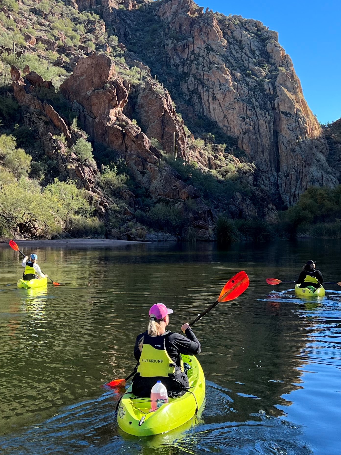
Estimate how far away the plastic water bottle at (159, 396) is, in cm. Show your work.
Endpoints: (157, 381), (156, 409)
Actual size ~ 33.7 cm
Size in the image = sqrt((157 - 156)**2 + (409 - 381)**2) = 28 px
Focal length ~ 590 px
Depth = focal length * actual size / size in the image = 590 * 33.7 / 28 = 710.1 cm
